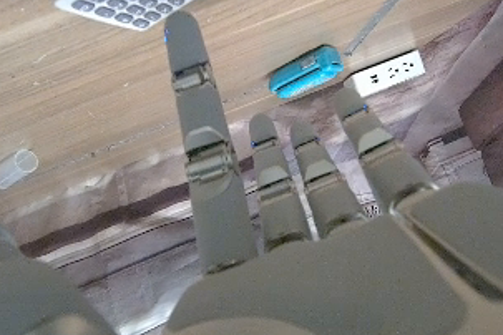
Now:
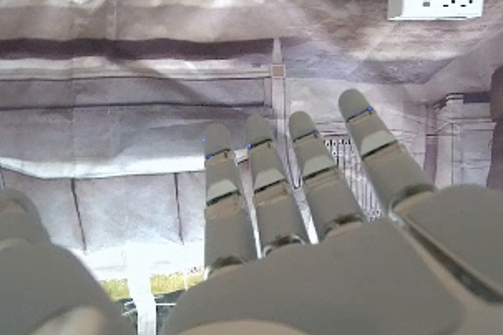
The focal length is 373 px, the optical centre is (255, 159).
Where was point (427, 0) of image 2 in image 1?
[375, 78]
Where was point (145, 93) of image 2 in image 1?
[165, 240]
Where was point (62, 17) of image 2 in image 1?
[81, 202]
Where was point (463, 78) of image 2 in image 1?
[436, 124]
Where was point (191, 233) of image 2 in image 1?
out of view
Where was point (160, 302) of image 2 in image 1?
out of view
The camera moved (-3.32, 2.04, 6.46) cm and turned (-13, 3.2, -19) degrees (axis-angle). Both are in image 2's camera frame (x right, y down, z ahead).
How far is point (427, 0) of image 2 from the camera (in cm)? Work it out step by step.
Match in image 1: (375, 78)
Lens distortion: small, but non-square pixels can throw off triangulation
Estimated depth ≈ 61.8 cm
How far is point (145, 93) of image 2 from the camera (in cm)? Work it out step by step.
Match in image 1: (165, 240)
Lens distortion: small, but non-square pixels can throw off triangulation
Estimated depth ≈ 69.2 cm
